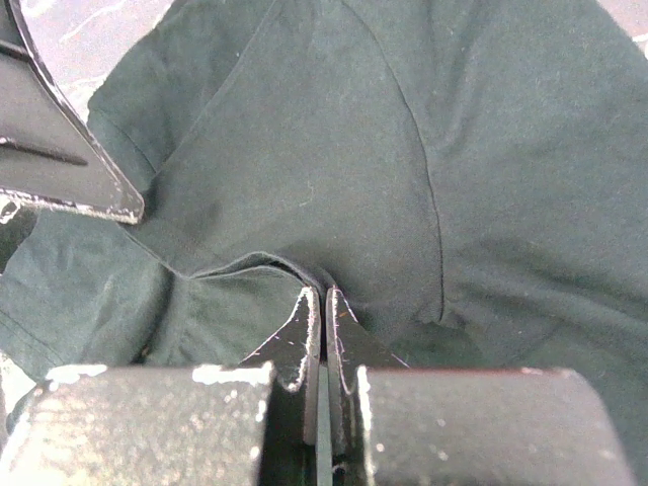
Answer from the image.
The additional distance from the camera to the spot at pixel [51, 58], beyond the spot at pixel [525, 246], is 11 cm.
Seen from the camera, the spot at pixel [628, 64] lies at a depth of 20 cm.
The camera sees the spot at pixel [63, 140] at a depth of 18 cm.
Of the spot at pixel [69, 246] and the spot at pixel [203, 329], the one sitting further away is the spot at pixel [69, 246].
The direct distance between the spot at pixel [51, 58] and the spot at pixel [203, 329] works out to 26 cm.
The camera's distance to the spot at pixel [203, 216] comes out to 24 cm.
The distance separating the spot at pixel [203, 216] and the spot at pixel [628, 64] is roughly 24 cm.
